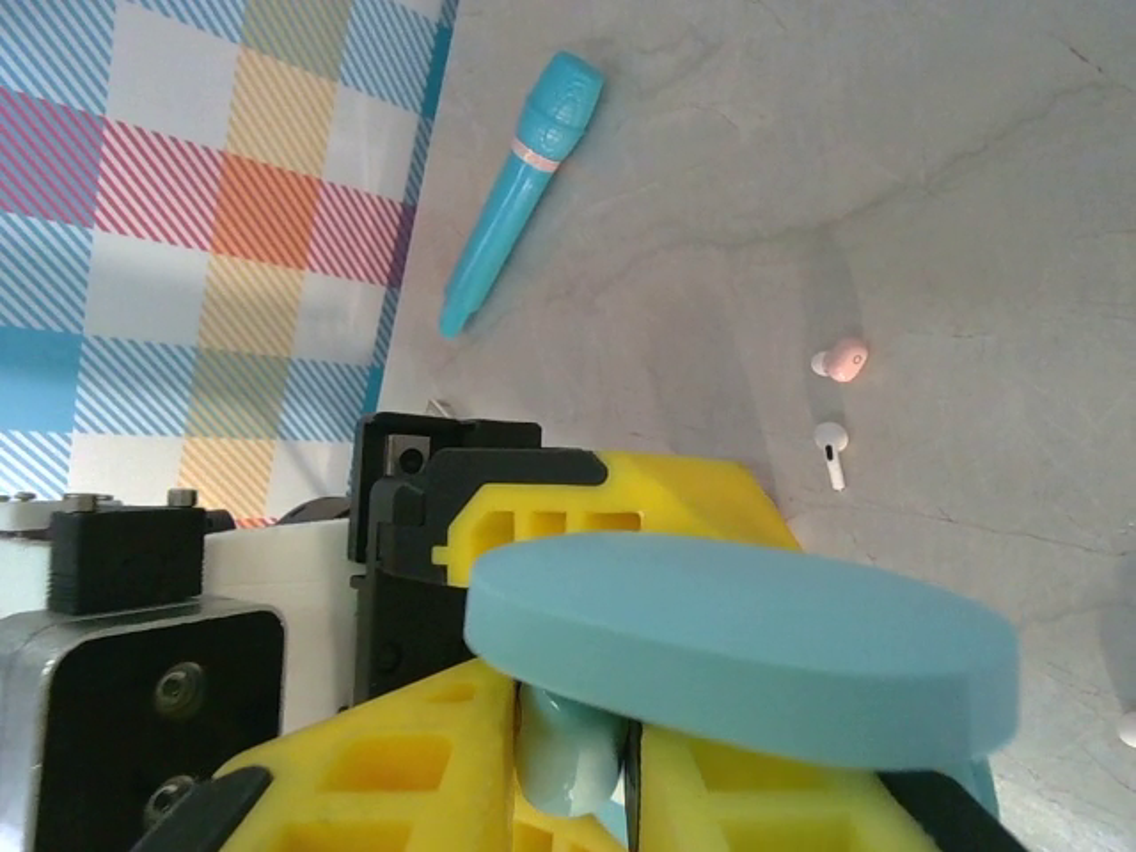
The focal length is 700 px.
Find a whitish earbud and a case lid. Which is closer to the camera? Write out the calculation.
Whitish earbud: at (829, 451), depth ≈ 33.6 cm
Case lid: at (746, 648), depth ≈ 5.9 cm
Compare the depths: 5.9 < 33.6
Closer to the camera: case lid
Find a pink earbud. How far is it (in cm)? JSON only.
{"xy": [842, 362], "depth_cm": 33.0}
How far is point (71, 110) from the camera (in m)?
0.527
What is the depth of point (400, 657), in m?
0.145
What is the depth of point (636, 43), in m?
0.457
